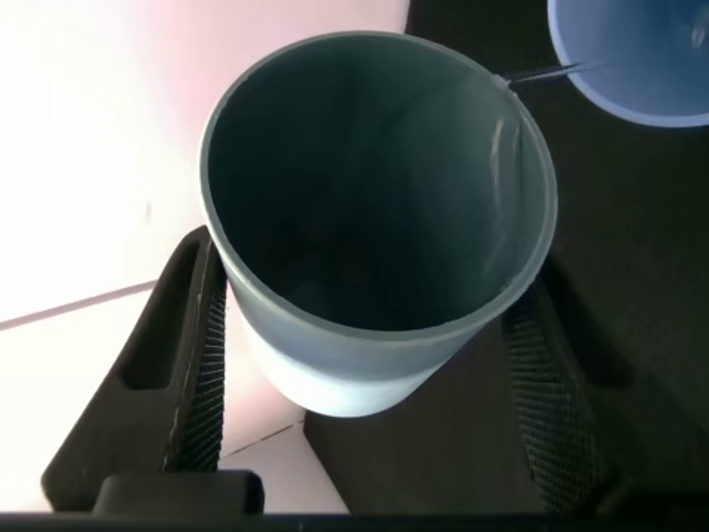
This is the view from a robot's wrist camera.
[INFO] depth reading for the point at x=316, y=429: 0.68 meters
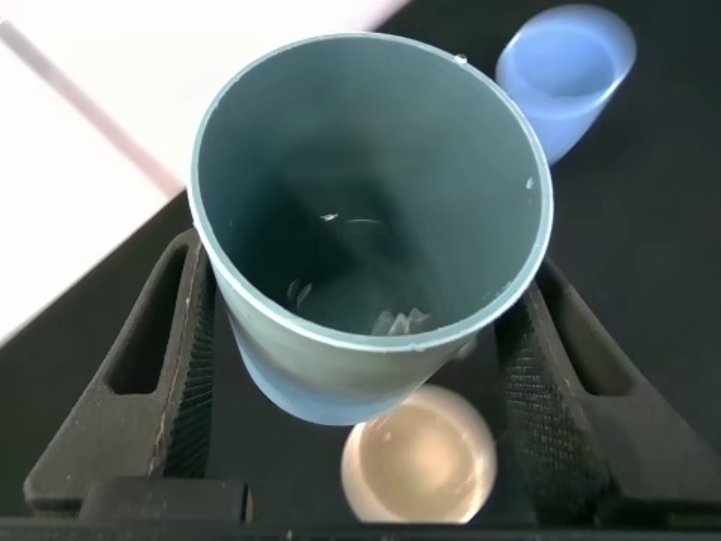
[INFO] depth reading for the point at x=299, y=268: 0.17 meters
